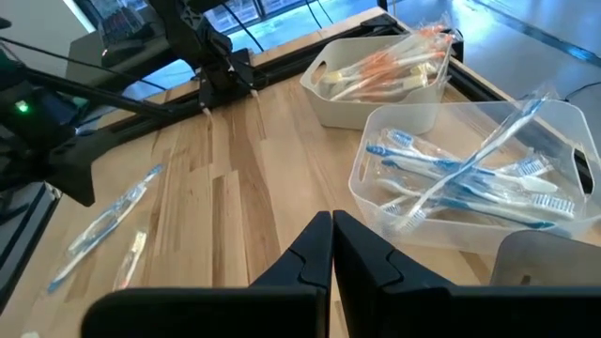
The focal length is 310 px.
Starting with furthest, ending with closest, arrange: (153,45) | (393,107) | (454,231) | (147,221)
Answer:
(153,45)
(147,221)
(393,107)
(454,231)

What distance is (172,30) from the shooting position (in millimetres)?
528

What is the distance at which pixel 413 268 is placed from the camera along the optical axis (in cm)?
6.5

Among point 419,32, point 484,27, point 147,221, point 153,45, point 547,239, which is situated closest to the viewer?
point 547,239

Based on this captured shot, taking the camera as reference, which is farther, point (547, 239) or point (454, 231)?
point (454, 231)

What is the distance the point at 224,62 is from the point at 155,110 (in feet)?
0.583

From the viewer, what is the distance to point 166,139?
614mm

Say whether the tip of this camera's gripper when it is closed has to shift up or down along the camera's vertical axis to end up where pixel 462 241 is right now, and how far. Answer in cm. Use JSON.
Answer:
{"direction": "down", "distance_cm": 4.9}

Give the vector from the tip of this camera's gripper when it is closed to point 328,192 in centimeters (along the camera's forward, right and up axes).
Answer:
(29.1, 1.7, -1.3)

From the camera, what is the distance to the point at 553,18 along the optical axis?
1.976 metres

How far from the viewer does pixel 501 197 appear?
28.3cm

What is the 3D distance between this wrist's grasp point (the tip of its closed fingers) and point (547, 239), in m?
0.192

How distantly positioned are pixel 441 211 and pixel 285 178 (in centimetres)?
21.4

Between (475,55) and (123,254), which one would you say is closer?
(123,254)

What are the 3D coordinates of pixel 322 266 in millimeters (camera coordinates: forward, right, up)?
(66, 3, -21)

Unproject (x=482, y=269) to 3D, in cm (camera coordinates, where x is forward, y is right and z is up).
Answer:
(28.4, 16.4, -9.5)

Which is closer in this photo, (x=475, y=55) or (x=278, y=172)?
(x=278, y=172)

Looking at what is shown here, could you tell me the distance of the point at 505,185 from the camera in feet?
0.953

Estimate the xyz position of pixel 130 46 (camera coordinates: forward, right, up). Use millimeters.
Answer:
(830, -483, 336)

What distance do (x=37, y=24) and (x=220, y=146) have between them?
3.474 meters

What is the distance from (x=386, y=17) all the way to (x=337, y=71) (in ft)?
0.907

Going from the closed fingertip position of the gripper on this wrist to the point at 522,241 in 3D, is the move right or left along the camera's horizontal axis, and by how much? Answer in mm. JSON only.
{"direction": "right", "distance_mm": 147}

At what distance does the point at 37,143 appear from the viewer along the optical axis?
1.025 feet

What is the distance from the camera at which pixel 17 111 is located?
0.297m

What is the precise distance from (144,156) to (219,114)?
167mm

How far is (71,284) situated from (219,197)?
229mm

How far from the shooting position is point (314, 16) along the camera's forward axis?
3077 mm
